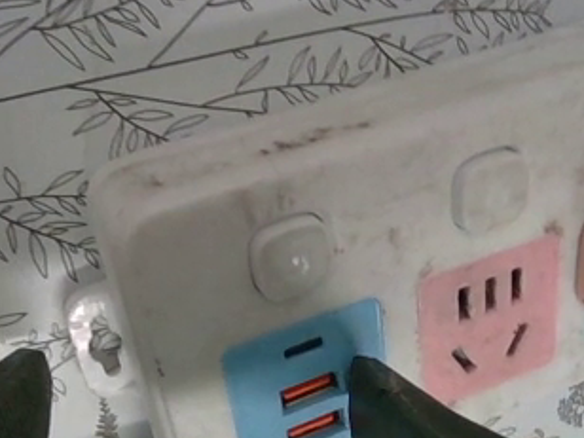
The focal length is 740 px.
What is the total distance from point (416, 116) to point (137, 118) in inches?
2.09

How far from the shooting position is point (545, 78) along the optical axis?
147mm

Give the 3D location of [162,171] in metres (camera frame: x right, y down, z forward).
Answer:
(-0.023, -0.008, 0.131)

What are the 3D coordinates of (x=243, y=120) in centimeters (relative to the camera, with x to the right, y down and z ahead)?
(-1.0, -2.0, 15.6)

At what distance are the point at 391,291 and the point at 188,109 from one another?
0.05m

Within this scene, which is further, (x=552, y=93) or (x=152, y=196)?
(x=552, y=93)

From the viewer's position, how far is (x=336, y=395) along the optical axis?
0.15 m

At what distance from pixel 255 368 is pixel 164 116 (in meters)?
0.05

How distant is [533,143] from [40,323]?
0.11m

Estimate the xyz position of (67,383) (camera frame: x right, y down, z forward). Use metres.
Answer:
(-0.051, 0.037, 0.161)

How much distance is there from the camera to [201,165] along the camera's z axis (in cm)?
13.0

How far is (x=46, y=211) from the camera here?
0.476 ft

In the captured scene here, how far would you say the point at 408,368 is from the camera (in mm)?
159

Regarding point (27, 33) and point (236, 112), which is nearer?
point (27, 33)

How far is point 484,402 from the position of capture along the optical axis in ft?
0.56

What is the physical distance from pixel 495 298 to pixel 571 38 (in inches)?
2.18

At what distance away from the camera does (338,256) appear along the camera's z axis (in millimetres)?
141

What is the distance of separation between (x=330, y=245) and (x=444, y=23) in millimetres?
60

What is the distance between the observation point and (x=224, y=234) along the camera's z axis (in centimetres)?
12.9

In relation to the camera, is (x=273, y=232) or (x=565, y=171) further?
(x=565, y=171)

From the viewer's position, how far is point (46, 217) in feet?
0.48
